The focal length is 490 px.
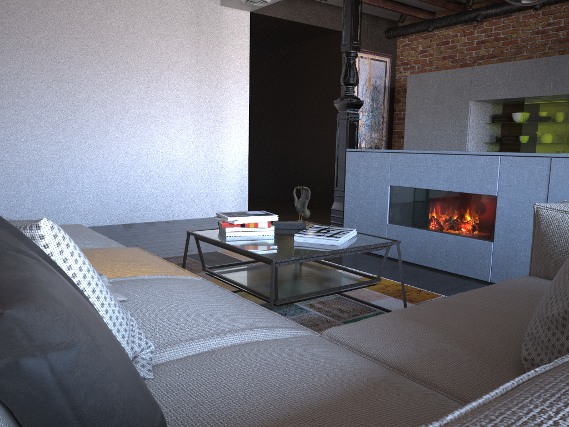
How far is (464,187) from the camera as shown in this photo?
326cm

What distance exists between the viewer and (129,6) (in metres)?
4.99

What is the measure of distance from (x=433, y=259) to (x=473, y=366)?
252cm

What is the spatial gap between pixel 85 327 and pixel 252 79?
8405 mm

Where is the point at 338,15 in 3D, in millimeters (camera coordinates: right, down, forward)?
(729, -2708, 6630)

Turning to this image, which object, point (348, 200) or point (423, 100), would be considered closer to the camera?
point (348, 200)

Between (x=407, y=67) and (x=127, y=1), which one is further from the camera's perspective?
(x=407, y=67)

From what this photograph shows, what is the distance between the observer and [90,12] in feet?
15.7

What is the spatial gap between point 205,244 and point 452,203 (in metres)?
2.04

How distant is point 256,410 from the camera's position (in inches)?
31.8

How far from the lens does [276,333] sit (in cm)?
123

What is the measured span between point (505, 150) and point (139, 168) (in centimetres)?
440

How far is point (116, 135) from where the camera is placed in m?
5.07

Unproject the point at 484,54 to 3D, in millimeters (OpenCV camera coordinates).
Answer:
(2549, -2072, 6288)

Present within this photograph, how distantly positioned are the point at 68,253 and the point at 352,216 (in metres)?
3.44

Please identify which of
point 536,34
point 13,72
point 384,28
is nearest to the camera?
point 13,72

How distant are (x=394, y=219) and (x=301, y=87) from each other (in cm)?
426

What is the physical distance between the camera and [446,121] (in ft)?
19.6

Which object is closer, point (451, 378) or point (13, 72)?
point (451, 378)

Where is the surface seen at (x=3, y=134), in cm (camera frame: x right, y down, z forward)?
(-255, -75, 446)

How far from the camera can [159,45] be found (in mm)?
5218

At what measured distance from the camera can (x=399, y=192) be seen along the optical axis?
3.73 metres

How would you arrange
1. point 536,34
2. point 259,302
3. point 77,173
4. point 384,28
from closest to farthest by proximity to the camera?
1. point 259,302
2. point 77,173
3. point 536,34
4. point 384,28
